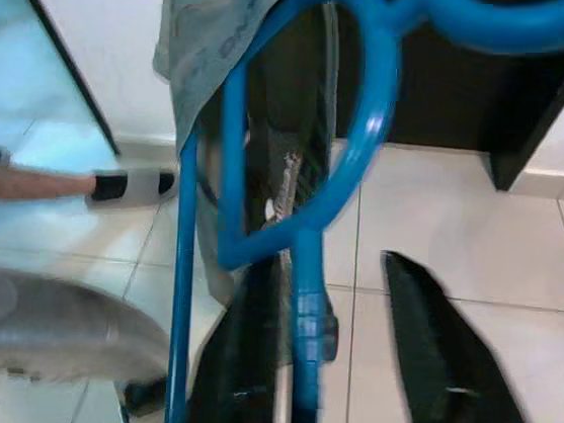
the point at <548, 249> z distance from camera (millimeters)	976
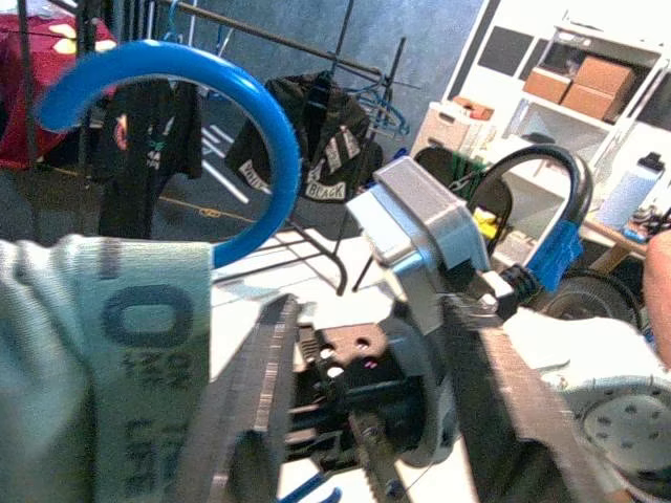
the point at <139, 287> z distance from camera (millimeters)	104
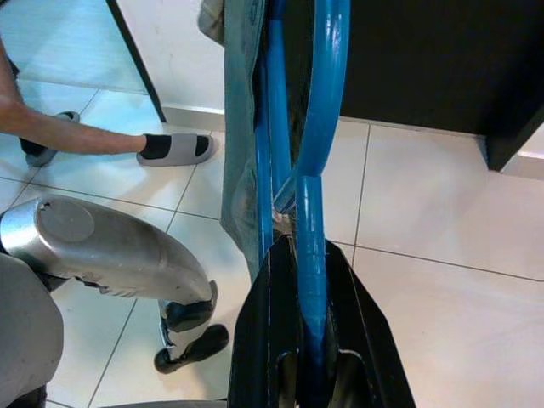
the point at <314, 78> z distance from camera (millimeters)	64
